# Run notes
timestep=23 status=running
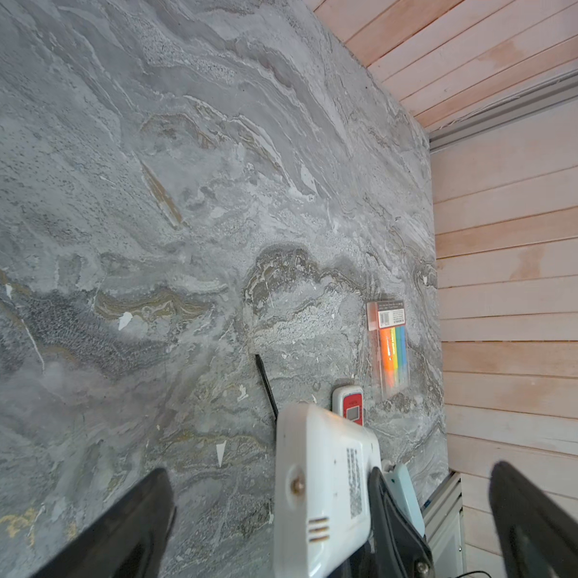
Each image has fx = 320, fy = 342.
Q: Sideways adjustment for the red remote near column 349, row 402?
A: 3 cm to the right
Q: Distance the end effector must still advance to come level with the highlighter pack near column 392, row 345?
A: 35 cm
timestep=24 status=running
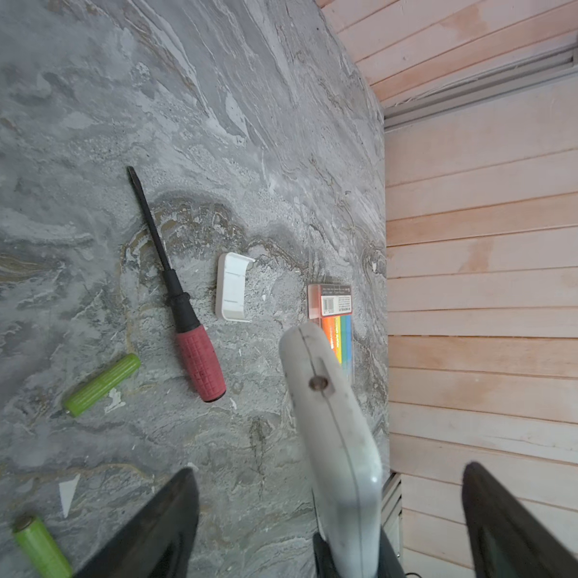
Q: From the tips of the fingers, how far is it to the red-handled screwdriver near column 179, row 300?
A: 18 cm
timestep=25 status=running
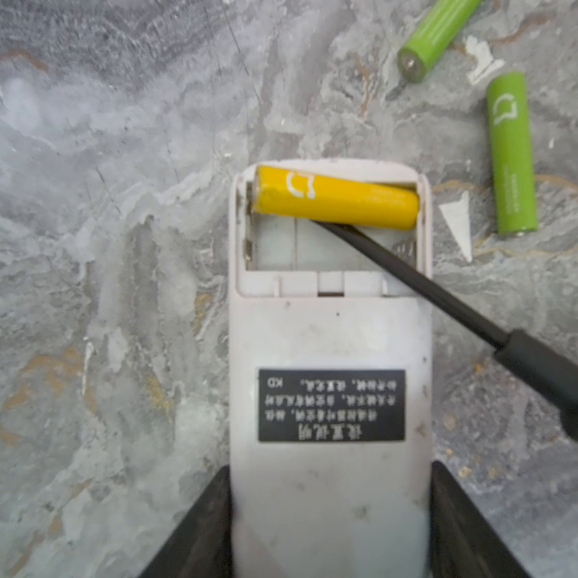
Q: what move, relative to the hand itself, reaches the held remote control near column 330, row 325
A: 0 cm to the right, 5 cm up, 1 cm forward
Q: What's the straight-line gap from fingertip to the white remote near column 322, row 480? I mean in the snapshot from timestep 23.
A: 3 cm
